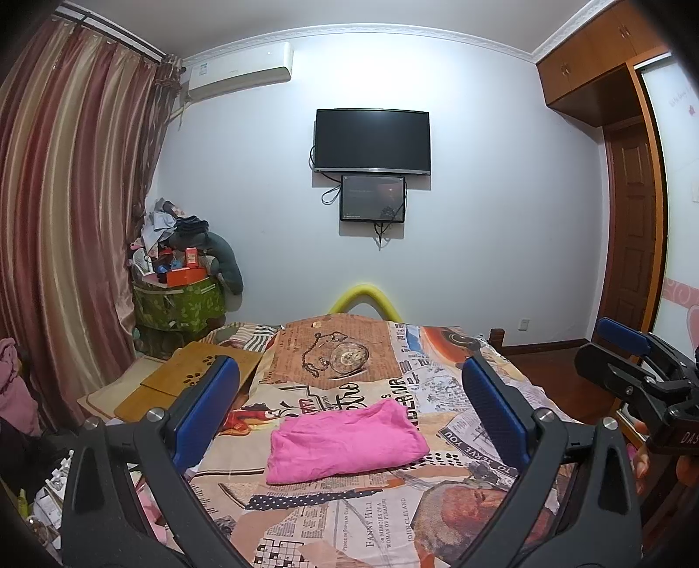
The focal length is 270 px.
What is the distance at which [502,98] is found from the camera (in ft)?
4.662

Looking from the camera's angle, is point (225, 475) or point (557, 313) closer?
point (225, 475)

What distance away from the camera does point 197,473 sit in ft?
1.074

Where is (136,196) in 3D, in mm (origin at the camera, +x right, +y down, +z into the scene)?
(-1586, -632, 1449)

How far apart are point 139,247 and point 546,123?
3.206 metres

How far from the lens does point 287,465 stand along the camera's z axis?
364 millimetres

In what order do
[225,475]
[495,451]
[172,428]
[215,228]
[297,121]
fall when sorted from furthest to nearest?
[215,228]
[297,121]
[495,451]
[225,475]
[172,428]

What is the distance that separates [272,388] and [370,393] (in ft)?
0.881

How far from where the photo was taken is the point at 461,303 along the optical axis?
1.772 m

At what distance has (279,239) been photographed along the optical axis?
5.706ft

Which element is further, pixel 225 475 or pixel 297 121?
pixel 297 121

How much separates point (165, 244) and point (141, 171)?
623 millimetres

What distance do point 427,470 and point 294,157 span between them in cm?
177.5

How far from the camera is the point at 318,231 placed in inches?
67.66

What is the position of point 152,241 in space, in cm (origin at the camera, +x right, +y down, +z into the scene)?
(-138.4, -28.0, 148.6)

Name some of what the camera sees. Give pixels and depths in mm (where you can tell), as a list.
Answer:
- green printed storage box (179, 304): 1385 mm
- bed (350, 524)
- white air conditioner (239, 70): 1344 mm
- smaller dark screen (372, 198): 1584 mm
- black flat television (372, 141): 1510 mm
- pink garment (343, 441): 409 mm

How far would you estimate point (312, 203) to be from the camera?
5.521ft

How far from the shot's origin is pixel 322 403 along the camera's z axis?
659mm
